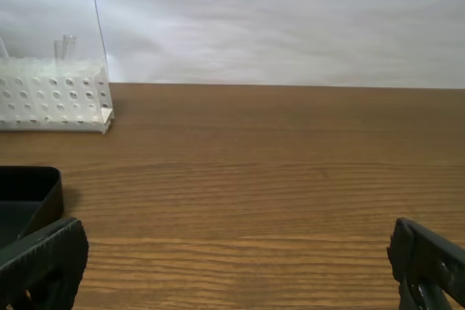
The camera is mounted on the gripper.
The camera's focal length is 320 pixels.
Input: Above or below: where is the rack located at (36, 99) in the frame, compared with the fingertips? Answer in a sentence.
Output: In the frame, the rack located at (36, 99) is above the fingertips.
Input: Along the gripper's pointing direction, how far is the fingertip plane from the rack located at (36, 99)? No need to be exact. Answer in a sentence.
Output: Depth-wise, along the approach, the rack located at (36, 99) lies in front of the fingers by 33 cm.
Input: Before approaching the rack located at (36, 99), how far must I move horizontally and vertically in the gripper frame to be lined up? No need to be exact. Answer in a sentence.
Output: The alignment correction needed for the rack located at (36, 99) in the gripper frame is 28 cm to the left and 8 cm down.
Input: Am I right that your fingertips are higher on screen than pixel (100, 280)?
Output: Yes.
